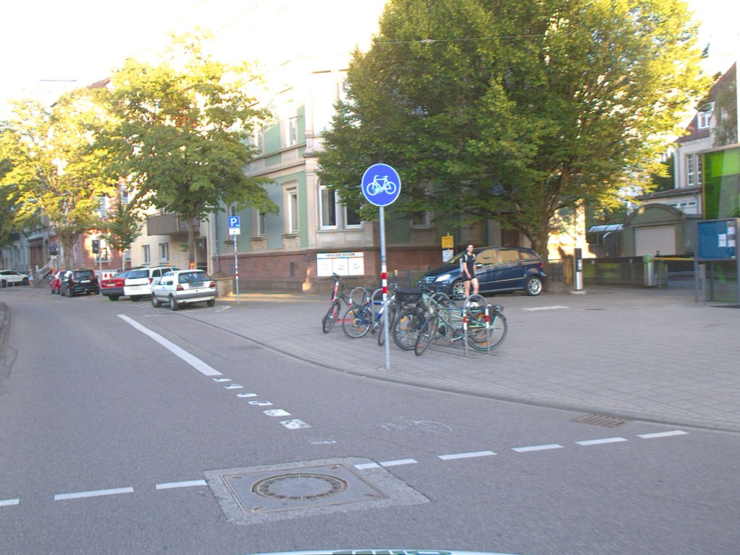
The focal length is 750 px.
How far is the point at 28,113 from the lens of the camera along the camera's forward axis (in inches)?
1968

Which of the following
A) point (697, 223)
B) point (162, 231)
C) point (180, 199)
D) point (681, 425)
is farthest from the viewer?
point (162, 231)

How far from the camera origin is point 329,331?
1639 centimetres

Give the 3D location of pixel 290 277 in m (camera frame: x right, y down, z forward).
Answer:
(-3.80, 0.01, 35.50)

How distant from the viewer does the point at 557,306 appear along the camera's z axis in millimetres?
20341

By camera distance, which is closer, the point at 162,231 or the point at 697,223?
the point at 697,223

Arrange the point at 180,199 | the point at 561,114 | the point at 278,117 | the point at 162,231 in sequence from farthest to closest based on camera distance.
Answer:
the point at 162,231
the point at 278,117
the point at 180,199
the point at 561,114

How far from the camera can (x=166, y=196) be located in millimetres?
30905

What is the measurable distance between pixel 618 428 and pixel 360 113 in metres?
18.6

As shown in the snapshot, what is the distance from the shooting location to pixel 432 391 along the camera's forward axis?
964 cm

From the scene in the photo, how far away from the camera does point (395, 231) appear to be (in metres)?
33.6

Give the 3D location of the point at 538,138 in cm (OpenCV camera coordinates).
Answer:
(527, -414, 2350)

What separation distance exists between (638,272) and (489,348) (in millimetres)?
19024

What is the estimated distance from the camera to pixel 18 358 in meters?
14.4

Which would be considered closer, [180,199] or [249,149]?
[180,199]

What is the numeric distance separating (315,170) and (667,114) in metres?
14.2

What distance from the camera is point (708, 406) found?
8035mm

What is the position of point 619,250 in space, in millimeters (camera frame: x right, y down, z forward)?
(14222, -1480, 42866)

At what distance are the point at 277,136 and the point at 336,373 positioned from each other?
86.4 feet

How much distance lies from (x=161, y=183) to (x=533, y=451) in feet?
86.7

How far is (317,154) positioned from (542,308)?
15.1m

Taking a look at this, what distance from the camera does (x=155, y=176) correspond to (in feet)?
114

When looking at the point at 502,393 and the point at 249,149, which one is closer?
the point at 502,393
